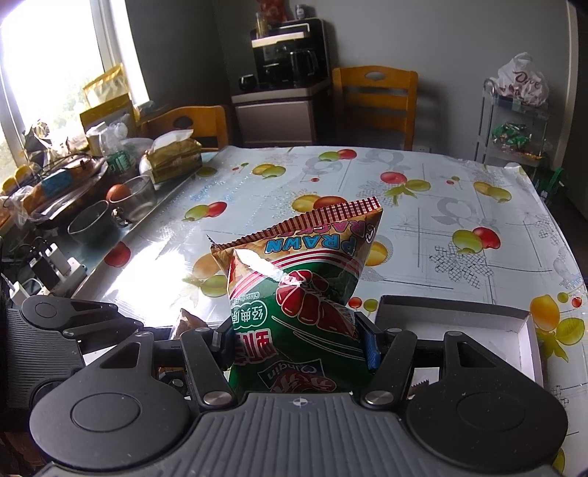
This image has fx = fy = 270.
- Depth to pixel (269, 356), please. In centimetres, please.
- 10 centimetres
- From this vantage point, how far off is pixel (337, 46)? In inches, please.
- 44 inches
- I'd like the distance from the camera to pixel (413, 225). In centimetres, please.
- 42 centimetres
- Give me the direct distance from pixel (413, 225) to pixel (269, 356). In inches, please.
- 15 inches
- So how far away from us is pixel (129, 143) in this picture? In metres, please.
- 0.69 metres
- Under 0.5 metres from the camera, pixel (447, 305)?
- yep
